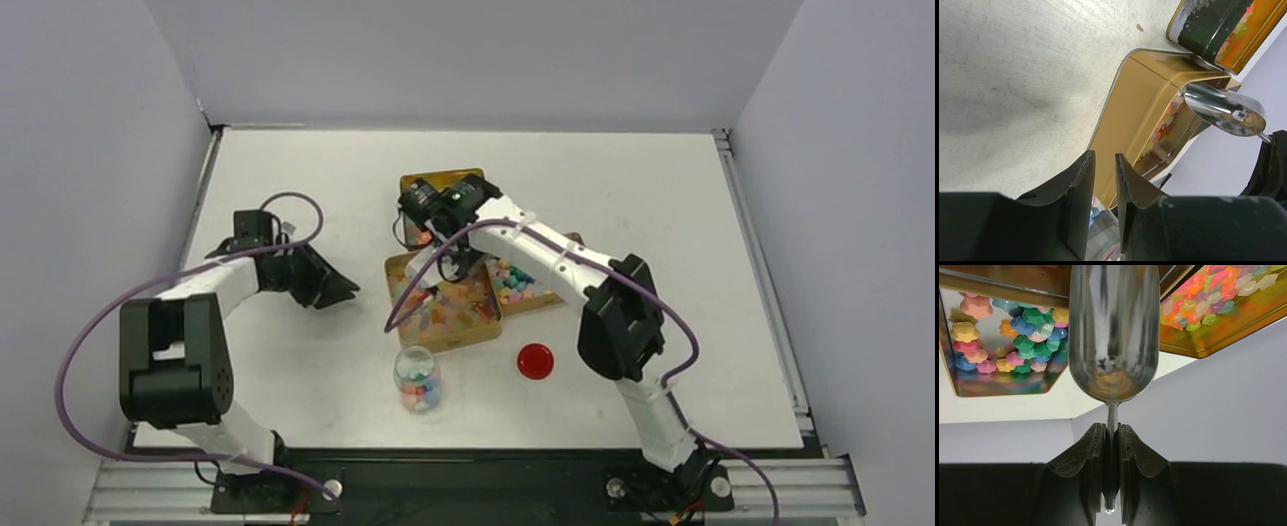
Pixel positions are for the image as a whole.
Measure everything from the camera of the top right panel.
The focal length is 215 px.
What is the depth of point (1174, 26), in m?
0.201
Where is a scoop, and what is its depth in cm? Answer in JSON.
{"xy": [1224, 109], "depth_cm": 21.3}
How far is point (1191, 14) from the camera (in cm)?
19.0
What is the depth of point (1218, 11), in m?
0.177
